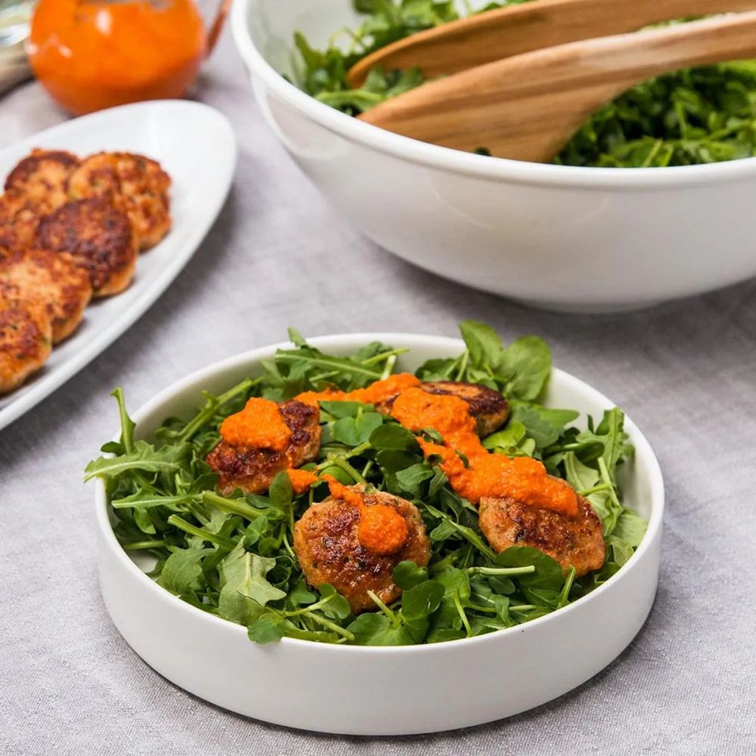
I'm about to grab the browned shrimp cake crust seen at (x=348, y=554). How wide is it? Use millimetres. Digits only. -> 50
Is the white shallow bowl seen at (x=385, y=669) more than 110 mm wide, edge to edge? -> yes
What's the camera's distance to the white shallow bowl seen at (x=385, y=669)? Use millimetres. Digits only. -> 586
